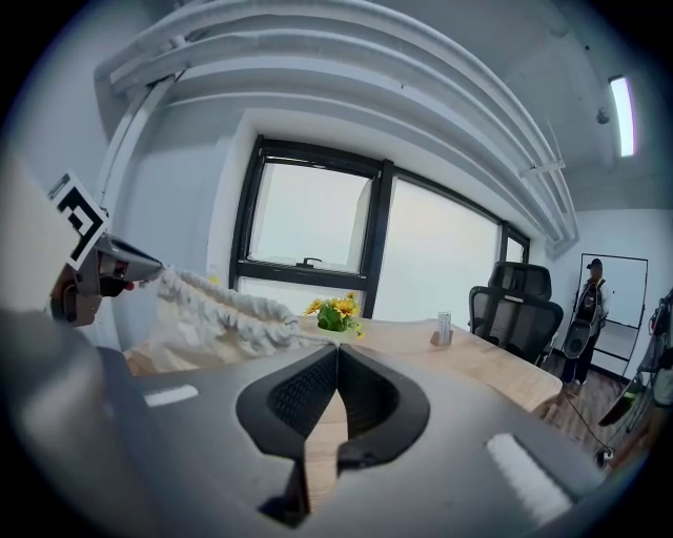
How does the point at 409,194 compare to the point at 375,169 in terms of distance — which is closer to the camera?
the point at 375,169

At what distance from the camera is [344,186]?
103.5cm

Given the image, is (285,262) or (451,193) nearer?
(285,262)

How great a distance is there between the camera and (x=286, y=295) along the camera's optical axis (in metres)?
1.027

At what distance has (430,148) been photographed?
774mm

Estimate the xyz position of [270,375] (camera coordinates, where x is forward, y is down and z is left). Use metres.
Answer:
(0.064, 0.053, 0.033)

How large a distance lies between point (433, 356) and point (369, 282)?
0.614 meters

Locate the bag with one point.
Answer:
[211, 305]

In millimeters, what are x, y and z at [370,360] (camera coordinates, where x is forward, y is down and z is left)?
(82, 55, -18)

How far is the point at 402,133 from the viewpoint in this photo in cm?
73.5

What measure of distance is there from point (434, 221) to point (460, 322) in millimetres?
1040

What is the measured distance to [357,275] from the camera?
42.01 inches

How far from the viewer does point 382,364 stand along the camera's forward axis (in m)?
0.078

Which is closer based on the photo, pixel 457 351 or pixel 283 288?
pixel 457 351

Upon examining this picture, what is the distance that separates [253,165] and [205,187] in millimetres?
390

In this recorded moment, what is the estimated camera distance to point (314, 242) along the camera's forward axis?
106.4 cm

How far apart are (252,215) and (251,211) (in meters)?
0.032

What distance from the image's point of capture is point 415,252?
1145mm
